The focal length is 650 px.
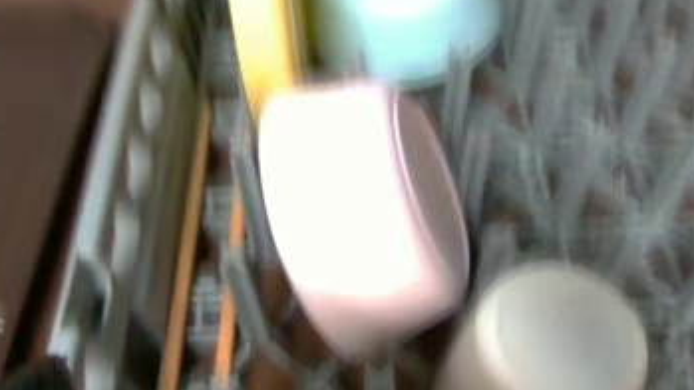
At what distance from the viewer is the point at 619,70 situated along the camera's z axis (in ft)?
1.348

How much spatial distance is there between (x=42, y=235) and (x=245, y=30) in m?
0.195

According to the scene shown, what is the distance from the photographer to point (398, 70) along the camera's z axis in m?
0.354

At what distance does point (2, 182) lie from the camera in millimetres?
393

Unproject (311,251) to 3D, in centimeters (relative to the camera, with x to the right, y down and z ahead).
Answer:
(-1.2, 1.9, 22.4)

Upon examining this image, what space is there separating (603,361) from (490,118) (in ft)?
0.676

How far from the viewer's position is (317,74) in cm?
37.8

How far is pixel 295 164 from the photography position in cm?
22.9

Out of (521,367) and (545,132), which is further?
(545,132)

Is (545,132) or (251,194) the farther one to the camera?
(545,132)

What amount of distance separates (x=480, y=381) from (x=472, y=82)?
0.811 feet

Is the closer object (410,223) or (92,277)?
(410,223)

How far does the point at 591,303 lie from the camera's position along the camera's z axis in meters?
0.214

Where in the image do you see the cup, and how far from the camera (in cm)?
[543, 385], 20.1 cm

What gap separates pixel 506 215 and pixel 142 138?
195 millimetres

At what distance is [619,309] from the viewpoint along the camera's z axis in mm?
214

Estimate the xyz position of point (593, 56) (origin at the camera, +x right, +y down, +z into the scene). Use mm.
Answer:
(165, -93, 420)

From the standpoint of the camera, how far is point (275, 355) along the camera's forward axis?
1.051 ft
